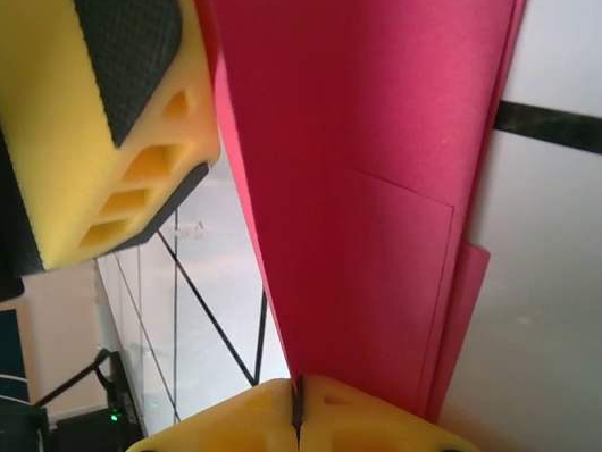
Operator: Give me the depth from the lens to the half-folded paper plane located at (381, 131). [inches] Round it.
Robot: About 3 inches from the camera.
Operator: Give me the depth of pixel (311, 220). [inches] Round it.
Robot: About 3 inches from the camera.
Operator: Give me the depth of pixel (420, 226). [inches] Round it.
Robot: About 3 inches from the camera.
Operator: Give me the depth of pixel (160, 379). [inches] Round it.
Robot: About 12 inches from the camera.
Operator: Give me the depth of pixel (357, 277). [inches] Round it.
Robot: About 3 inches from the camera.
